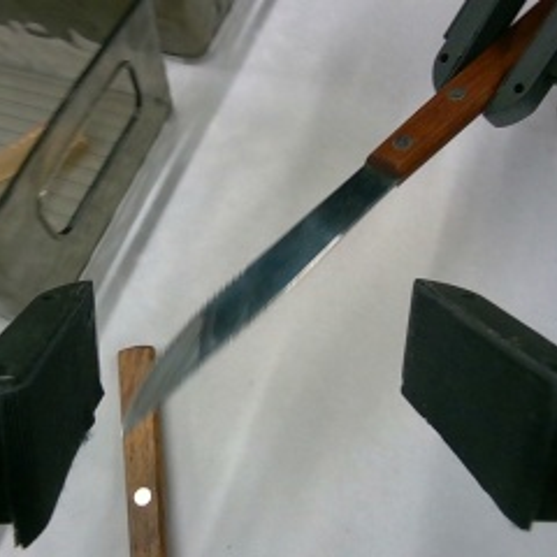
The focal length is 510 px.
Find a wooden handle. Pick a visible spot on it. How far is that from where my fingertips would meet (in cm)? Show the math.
Where the fingertips would meet: pixel (256, 312), depth ≈ 11.4 cm
Wooden handle: pixel (460, 100), depth ≈ 15.9 cm
Ahead = object depth - fingertip depth = 15.9 - 11.4 = 4.5 cm
Right of the fingertips ≈ 6.9 cm
Down from the fingertips ≈ -6.4 cm
Distance = √(ahead² + right² + down²) = √(4.5² + 6.9² + (-6.4)²) = 10.4 cm
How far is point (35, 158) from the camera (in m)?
0.185
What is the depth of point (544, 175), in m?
0.245
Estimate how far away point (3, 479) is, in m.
0.068
